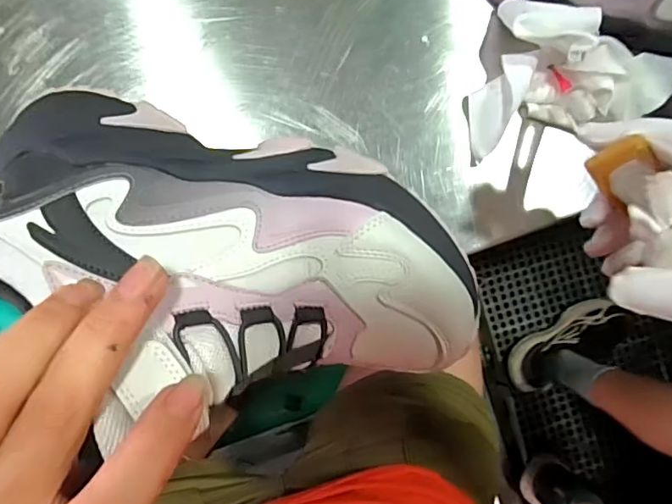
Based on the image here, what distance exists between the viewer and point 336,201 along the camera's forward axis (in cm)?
22.1

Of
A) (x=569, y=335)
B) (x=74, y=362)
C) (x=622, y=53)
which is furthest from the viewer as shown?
(x=569, y=335)

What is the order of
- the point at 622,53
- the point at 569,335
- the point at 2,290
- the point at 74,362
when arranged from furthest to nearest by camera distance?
the point at 569,335 → the point at 622,53 → the point at 2,290 → the point at 74,362

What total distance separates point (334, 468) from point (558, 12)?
0.388 metres

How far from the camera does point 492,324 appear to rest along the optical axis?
1.112 m

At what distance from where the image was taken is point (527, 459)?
1.089 m

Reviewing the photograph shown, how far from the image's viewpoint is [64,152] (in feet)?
0.719

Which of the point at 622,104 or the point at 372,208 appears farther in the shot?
the point at 622,104

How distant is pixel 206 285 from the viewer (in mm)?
204

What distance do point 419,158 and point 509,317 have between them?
874 millimetres

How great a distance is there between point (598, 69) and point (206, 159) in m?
0.231

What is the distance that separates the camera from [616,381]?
896 millimetres

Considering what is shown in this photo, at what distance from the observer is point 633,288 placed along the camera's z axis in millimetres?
219

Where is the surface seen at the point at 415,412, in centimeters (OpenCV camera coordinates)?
(7.4, 14.8, 48.9)

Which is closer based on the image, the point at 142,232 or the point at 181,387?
the point at 181,387

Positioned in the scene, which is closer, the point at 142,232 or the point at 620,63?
the point at 142,232

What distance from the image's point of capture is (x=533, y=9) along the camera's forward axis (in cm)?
30.3

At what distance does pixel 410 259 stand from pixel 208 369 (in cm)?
9.4

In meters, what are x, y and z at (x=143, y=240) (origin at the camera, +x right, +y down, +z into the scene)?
(-0.074, -0.004, 0.205)

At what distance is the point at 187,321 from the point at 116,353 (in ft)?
0.120

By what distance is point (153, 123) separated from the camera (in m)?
0.234

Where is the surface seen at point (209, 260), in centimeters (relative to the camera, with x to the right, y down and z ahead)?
(-4.9, 0.3, 20.8)

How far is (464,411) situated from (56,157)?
17.10 inches
